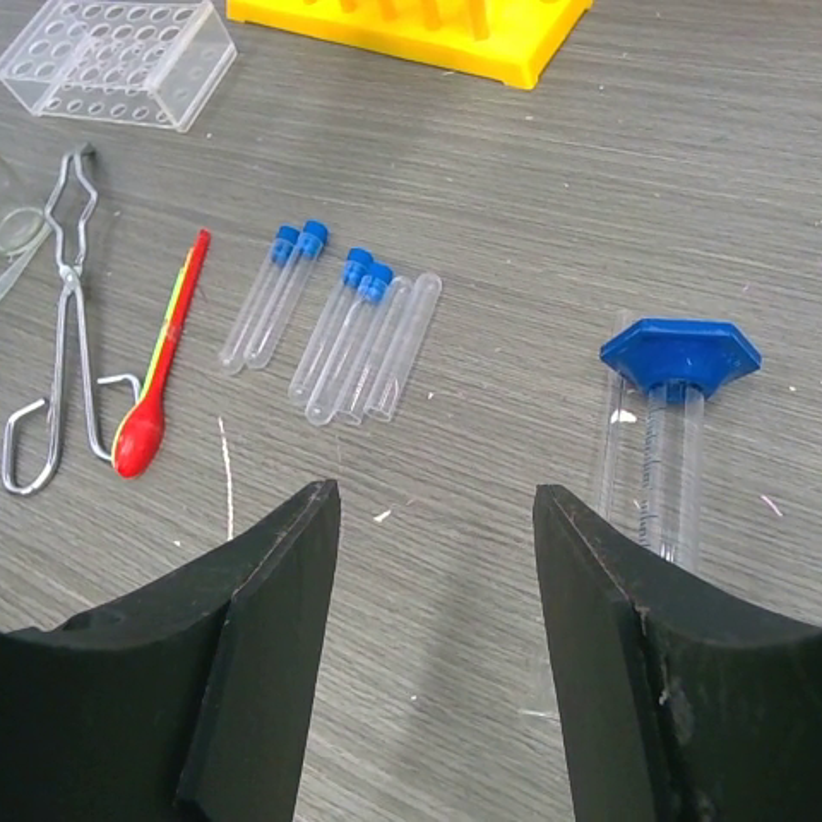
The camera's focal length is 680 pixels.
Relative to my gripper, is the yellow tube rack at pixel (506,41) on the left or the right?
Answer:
Right
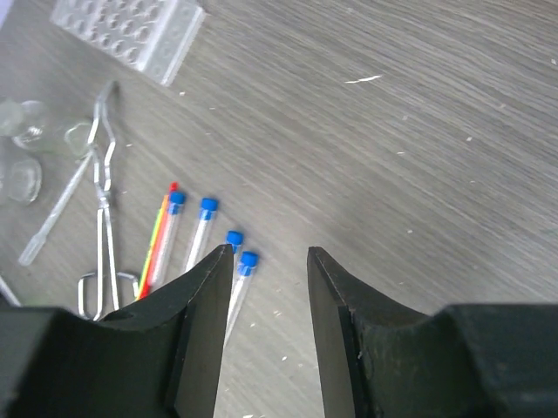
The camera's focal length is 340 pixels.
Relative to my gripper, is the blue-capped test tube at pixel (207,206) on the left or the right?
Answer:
Left
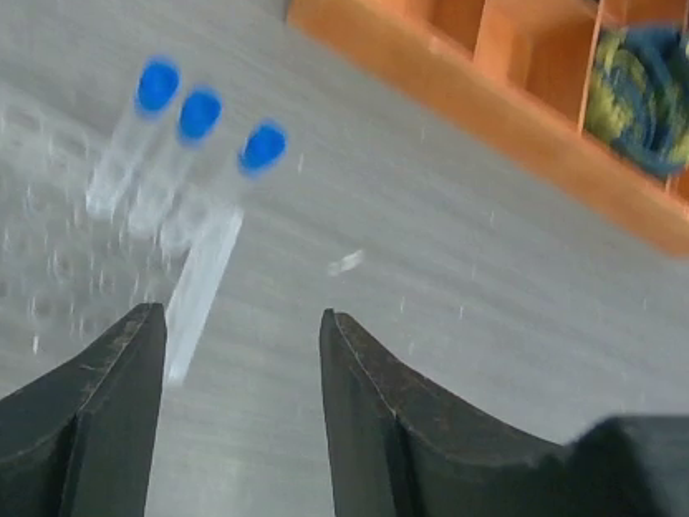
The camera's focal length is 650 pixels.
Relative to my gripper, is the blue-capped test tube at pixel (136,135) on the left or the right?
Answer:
Left
